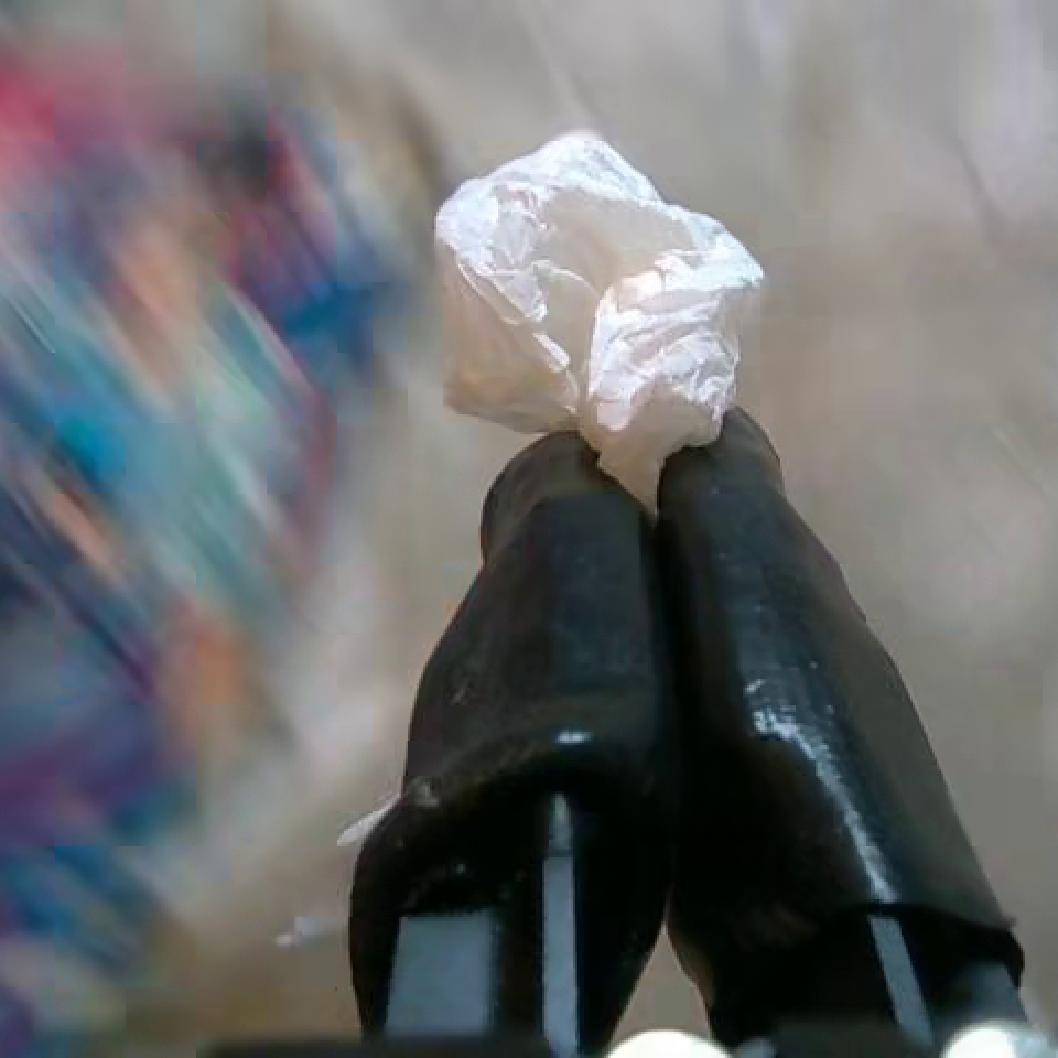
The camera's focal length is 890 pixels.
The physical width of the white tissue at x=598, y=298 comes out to 3.1 centimetres.
